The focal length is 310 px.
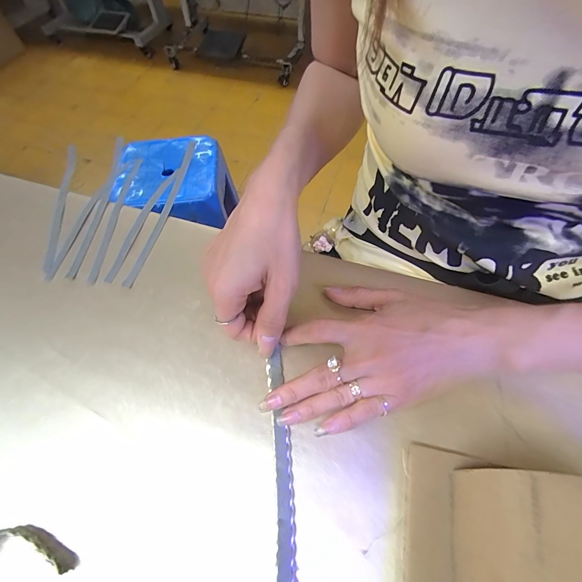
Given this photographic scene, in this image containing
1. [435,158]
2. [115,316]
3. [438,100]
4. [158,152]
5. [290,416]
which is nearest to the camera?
[438,100]

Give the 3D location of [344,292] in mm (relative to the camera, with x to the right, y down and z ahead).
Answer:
(45, 1, 267)

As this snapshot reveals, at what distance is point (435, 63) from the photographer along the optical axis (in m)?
0.16

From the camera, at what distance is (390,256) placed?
32.4 cm

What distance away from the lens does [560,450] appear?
218mm

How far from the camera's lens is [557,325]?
7.91 inches

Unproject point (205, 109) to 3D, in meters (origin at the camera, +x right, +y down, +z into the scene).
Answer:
(-0.488, -1.037, 1.773)

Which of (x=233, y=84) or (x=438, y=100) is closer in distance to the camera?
(x=438, y=100)

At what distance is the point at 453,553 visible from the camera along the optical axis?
0.595 feet

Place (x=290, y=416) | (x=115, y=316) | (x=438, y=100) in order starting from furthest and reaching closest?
(x=115, y=316) → (x=290, y=416) → (x=438, y=100)

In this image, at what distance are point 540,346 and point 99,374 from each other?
0.32 m

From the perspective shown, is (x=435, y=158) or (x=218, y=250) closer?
(x=435, y=158)

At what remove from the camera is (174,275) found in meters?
0.30

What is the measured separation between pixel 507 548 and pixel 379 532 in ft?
0.24

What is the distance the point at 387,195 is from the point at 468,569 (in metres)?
0.27

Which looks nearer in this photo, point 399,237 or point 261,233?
point 261,233

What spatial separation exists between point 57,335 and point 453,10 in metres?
0.34

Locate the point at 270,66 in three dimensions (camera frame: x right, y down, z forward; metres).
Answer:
(-0.117, -1.286, 1.780)

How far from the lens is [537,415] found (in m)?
0.23

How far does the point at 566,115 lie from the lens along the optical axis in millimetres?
147

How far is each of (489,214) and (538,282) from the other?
8.2 cm

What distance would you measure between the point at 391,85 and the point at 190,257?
219 mm

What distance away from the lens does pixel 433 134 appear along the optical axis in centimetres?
17.2
